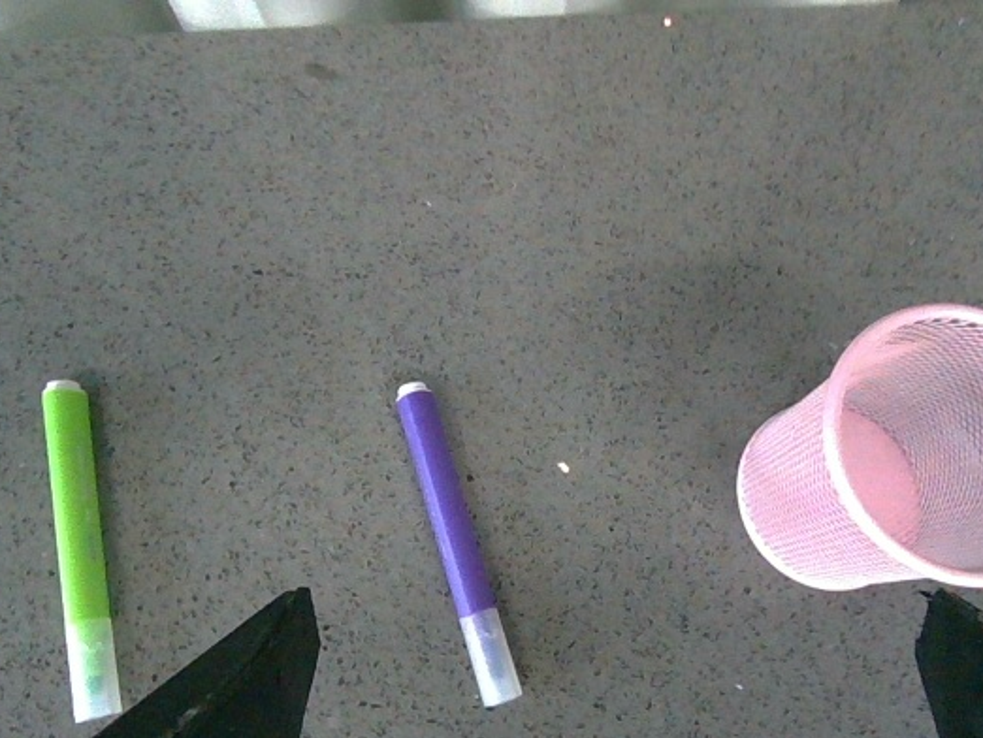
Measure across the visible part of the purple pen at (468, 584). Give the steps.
True span ≈ 13.1 cm
Opposite edges: (409, 382), (503, 702)
Apparent span = √((503 − 409)² + (702 − 382)²) = 334 px
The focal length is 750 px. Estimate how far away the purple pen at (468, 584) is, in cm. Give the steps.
Depth = focal length × true span ÷ apparent span = 750 × 13.1 ÷ 334 = 29.4 cm
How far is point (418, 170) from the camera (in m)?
0.348
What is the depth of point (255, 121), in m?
0.347
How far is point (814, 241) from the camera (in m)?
0.358
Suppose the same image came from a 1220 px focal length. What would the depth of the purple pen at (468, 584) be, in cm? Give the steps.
Depth = focal length × true span ÷ apparent span = 1220 × 13.1 ÷ 334 = 47.9 cm
